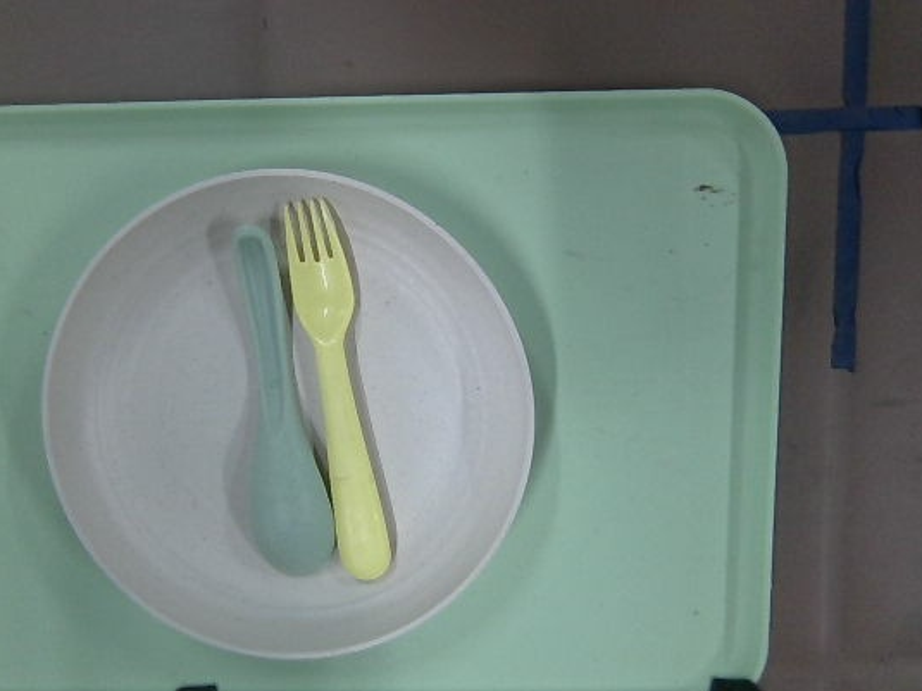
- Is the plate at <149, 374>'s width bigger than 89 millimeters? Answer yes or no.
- Yes.
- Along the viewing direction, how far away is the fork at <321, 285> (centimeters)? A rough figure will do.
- 33 centimeters.
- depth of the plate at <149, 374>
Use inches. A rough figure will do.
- 13 inches.
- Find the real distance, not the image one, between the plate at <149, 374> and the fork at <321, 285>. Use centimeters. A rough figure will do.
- 8 centimeters.
